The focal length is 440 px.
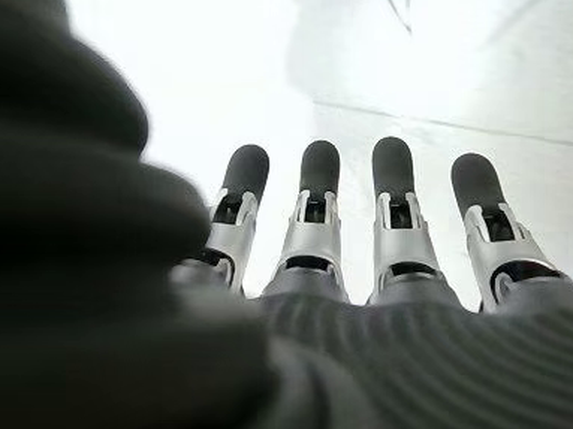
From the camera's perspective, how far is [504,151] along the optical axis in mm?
540

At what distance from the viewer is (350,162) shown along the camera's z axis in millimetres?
572

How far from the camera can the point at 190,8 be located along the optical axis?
52.0 centimetres

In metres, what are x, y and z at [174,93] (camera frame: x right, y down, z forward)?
(-0.144, -0.157, 0.568)

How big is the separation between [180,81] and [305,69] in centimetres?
16.2

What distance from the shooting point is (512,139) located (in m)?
0.53

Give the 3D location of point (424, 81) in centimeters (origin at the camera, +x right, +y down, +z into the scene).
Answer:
(17.0, -16.3, 52.1)

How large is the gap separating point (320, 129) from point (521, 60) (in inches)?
10.00

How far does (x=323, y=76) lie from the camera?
1.756 feet

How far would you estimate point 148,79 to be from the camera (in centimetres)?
56.5

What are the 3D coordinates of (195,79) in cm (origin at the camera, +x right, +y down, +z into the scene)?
(-11.5, -17.2, 55.7)

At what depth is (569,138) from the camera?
51.8cm

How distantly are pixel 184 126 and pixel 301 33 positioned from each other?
195 millimetres

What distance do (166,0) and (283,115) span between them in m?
0.20

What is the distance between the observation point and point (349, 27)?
1.664 ft

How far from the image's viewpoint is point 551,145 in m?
0.53

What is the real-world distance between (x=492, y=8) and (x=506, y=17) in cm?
1.9

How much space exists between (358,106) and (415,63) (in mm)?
86
